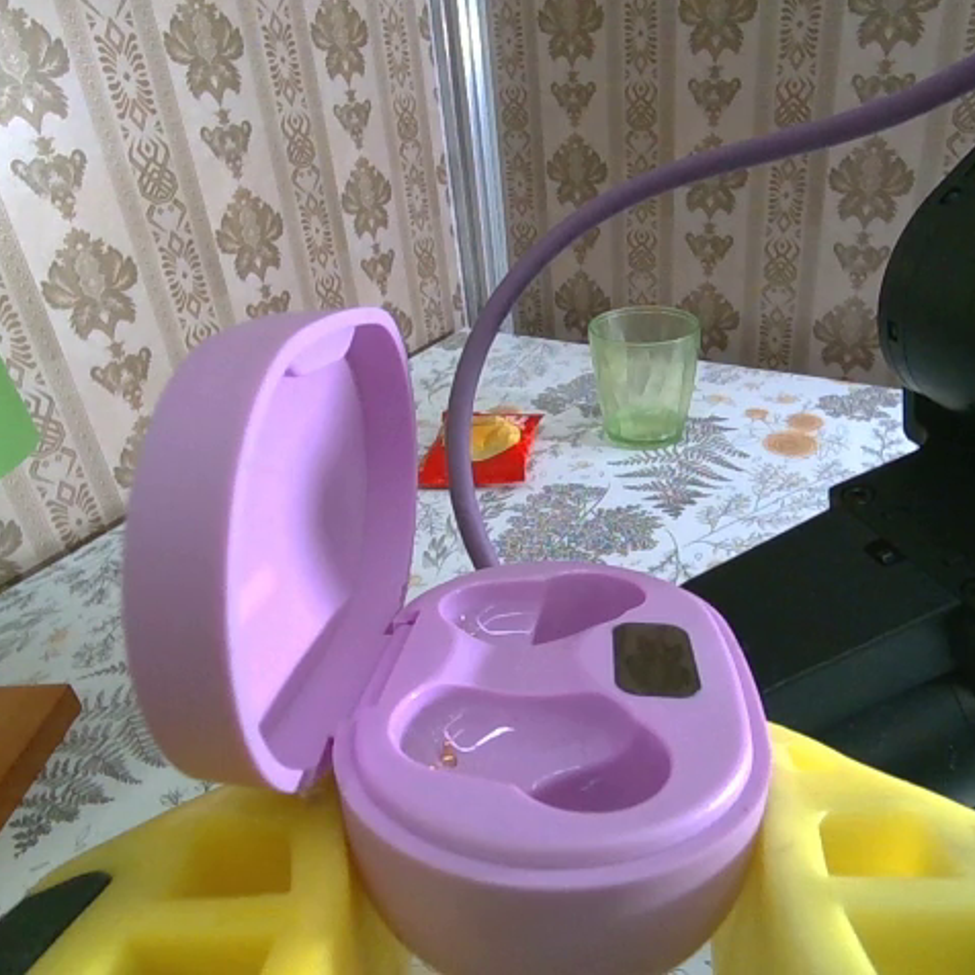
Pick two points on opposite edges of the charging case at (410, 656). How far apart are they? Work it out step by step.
Actual span ≈ 5.8 cm
Edge pixels: (154, 424), (711, 929)
Span in pixels = √((711 − 154)² + (929 − 424)²) = 752 px
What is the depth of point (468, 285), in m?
0.898
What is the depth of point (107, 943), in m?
0.054
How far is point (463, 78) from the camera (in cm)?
78.2
